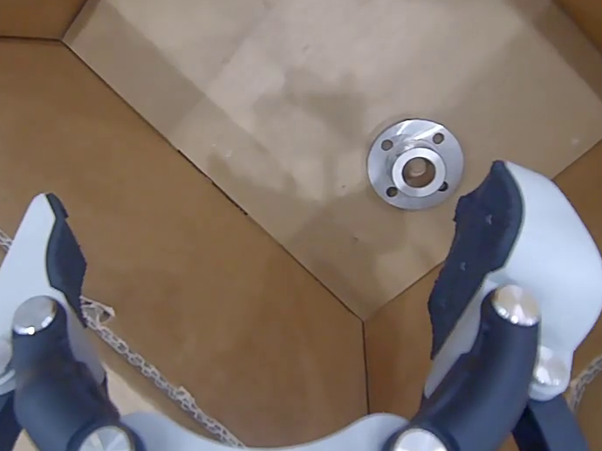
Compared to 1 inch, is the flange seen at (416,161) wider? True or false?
True.
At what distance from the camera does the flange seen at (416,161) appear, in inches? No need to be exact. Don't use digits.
Ten inches.
